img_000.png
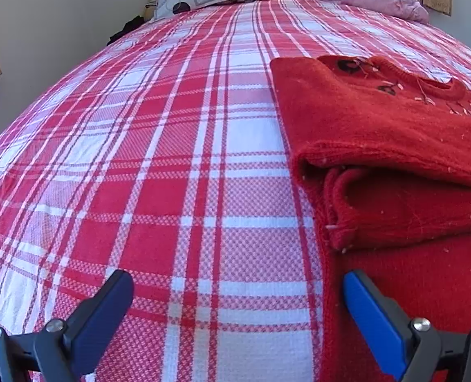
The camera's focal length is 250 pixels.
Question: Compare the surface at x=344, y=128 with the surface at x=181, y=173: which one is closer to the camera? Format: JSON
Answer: {"answer": "surface at x=344, y=128"}

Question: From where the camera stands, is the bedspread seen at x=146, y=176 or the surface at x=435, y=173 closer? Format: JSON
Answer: {"answer": "surface at x=435, y=173"}

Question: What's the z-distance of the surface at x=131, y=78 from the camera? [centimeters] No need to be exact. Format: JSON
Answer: {"answer_cm": 33}

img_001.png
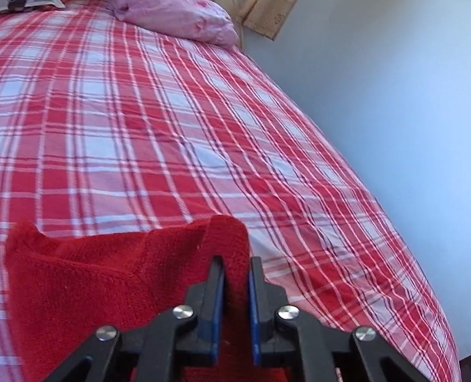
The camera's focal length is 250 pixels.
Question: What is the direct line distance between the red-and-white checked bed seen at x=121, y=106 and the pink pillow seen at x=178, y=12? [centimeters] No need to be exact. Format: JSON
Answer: {"answer_cm": 71}

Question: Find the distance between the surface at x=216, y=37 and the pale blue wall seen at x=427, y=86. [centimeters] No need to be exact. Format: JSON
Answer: {"answer_cm": 121}

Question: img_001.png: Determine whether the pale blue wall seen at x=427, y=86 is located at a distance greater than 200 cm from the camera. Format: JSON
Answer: {"answer": false}

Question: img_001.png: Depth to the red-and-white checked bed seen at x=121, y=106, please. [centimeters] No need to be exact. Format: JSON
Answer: {"answer_cm": 37}

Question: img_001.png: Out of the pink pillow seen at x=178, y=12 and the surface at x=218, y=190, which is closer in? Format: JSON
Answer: {"answer": "surface at x=218, y=190"}

